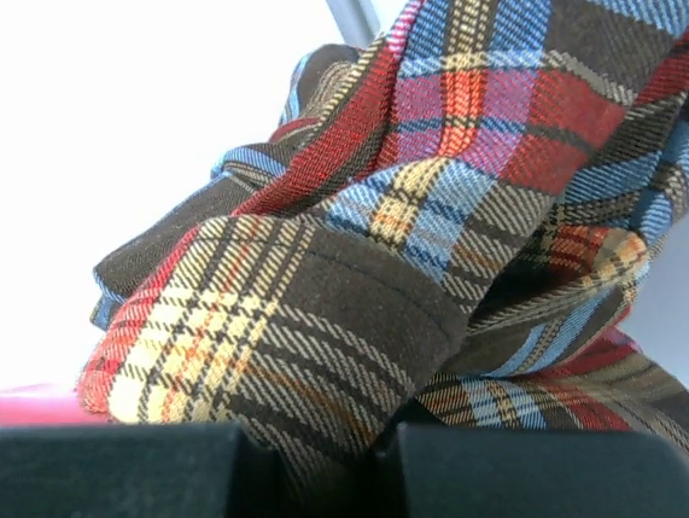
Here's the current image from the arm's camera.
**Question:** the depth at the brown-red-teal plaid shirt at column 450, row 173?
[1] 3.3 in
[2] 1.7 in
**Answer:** [1]

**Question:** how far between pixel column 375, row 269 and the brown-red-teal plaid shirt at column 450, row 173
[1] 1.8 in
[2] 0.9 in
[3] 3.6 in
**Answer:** [2]

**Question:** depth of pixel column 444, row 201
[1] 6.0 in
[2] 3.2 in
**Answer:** [2]

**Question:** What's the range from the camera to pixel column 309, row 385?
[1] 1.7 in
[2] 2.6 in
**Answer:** [2]

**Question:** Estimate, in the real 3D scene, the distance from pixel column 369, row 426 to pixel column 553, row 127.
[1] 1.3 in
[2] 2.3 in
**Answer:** [2]

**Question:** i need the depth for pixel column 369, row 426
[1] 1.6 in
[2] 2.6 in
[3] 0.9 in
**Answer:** [2]

